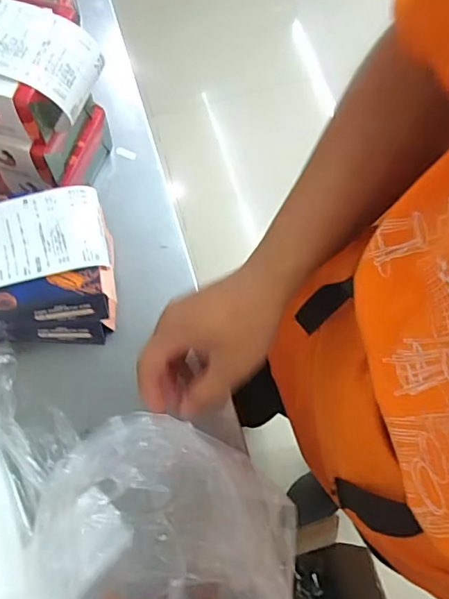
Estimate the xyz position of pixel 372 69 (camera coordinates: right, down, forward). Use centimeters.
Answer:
(11.0, -17.4, 39.0)

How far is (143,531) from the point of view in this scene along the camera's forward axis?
47.1cm

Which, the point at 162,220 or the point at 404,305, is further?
the point at 162,220

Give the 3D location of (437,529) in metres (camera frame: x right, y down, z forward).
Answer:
(0.122, 0.133, 0.311)

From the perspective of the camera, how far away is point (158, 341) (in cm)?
38.9

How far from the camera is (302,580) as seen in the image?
120.4cm

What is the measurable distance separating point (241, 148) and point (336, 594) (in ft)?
4.47

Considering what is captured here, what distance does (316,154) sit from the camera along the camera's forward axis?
41.1 centimetres

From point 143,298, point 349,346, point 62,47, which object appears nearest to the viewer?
point 349,346

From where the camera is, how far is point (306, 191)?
16.25 inches

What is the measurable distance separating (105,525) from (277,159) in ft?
5.19

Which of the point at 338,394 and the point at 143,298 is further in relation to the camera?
the point at 143,298

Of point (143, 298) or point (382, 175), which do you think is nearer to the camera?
point (382, 175)

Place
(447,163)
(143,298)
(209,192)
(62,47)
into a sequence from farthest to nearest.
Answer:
(209,192) > (143,298) > (62,47) > (447,163)

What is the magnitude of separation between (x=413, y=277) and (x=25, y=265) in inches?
12.45

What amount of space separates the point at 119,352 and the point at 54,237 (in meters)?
0.18

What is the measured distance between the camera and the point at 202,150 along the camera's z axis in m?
1.75

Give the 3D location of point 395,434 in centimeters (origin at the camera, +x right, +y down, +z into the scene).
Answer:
(10.2, 8.1, 32.0)

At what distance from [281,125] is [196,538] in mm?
1578

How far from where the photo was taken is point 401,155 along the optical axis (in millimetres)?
411

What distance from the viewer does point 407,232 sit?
1.141ft

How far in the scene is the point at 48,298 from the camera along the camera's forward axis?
0.45m

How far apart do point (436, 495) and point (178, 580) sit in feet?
0.86
